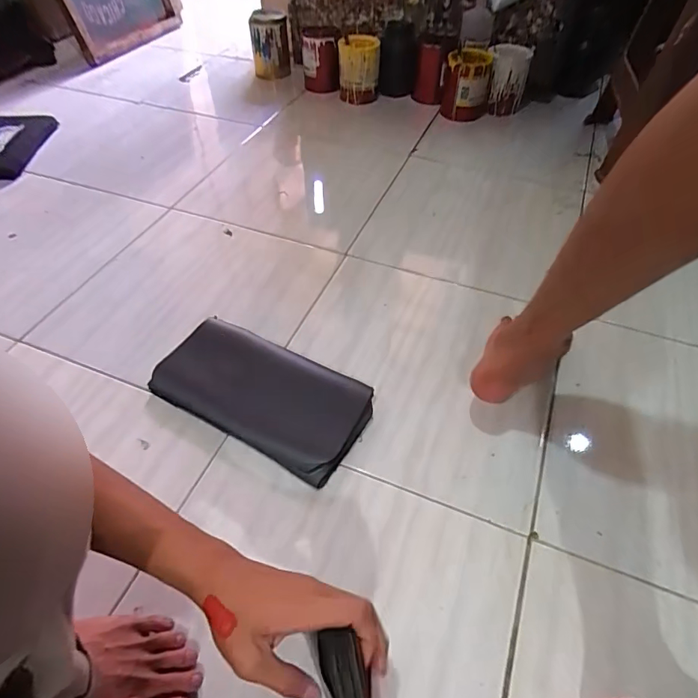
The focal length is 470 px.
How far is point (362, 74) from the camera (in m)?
1.21
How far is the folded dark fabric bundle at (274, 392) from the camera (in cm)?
67.1
